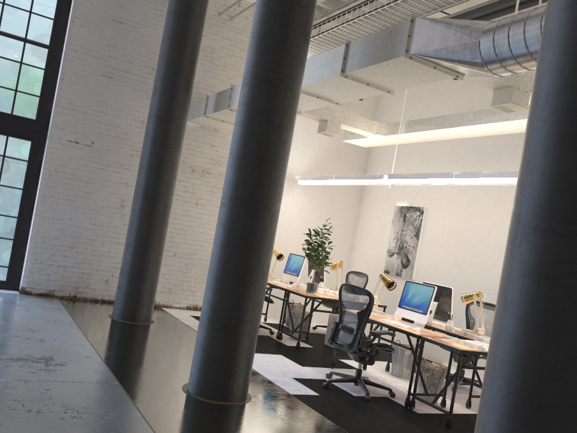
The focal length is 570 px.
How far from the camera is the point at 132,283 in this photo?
7372mm

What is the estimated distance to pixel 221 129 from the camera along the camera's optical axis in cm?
936

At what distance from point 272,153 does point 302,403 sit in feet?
7.36

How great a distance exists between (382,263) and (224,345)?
570 cm

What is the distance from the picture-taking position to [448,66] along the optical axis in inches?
172

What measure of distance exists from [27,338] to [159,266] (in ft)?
7.37

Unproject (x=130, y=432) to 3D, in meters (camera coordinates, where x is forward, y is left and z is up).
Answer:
(3.67, 1.04, -1.42)

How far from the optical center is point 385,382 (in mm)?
6528

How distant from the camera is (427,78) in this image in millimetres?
4923

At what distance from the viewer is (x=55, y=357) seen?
5104 millimetres

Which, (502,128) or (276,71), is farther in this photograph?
(502,128)

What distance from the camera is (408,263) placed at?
30.5 feet

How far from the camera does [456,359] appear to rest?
7050mm

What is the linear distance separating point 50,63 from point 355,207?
5.75 meters

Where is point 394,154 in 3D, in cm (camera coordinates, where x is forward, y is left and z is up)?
(1018, -188, 111)

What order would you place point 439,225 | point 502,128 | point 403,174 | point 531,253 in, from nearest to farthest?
point 531,253
point 502,128
point 403,174
point 439,225

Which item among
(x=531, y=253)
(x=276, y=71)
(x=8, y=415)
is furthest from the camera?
(x=276, y=71)

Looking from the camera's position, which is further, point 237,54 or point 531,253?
point 237,54

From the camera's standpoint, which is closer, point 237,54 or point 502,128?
point 502,128

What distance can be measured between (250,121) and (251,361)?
2053 mm

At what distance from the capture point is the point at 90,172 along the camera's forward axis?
837cm

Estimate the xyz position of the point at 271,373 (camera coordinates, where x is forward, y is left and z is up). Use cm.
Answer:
(596, 18, -166)

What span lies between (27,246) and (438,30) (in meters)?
6.48
